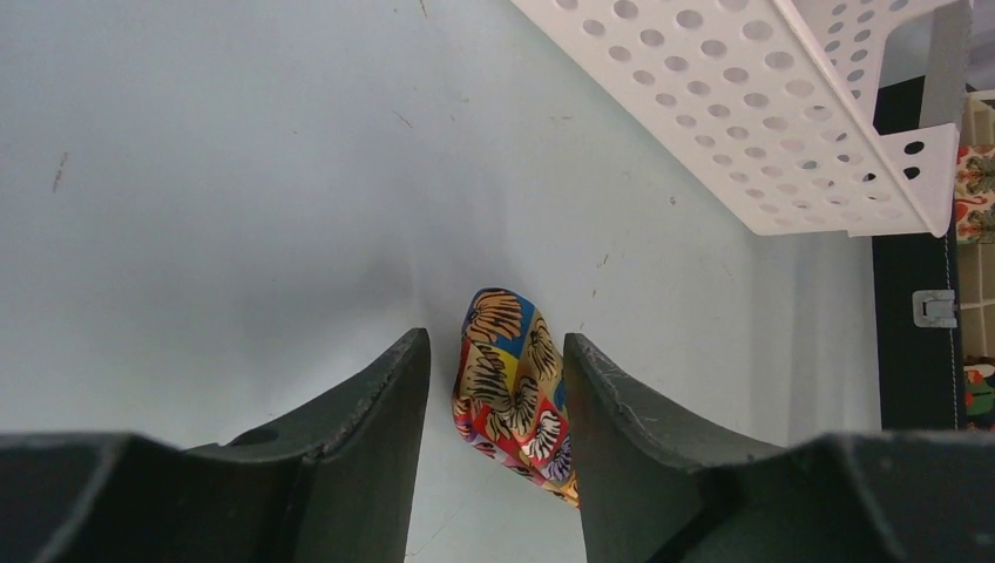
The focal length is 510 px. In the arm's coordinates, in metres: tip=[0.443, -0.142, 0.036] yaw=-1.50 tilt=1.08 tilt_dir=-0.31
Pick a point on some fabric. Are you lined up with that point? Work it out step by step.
Fabric: at (509, 393)
Going straight down, the gripper lands at: (492, 342)
Error right in the image ≈ -0.004 m
Error up in the image ≈ -0.013 m
Image right, in the arm's axes = (cos(yaw), sin(yaw)) = (cos(-1.50), sin(-1.50)) = (0.071, -0.997)
Image up, in the arm's axes = (-sin(yaw), cos(yaw)) = (0.997, 0.071)
Move = error right × image right + error up × image up = -0.004 × (0.071, -0.997) + (-0.013) × (0.997, 0.071) = (-0.013, 0.003) m
Goal = tip + move = (0.443, -0.142) + (-0.013, 0.003) = (0.430, -0.139) m
Length of the move = √((-0.013)² + 0.003²) = 0.013 m
Lined up (within 0.02 m)? 0.013 < 0.02, so yes
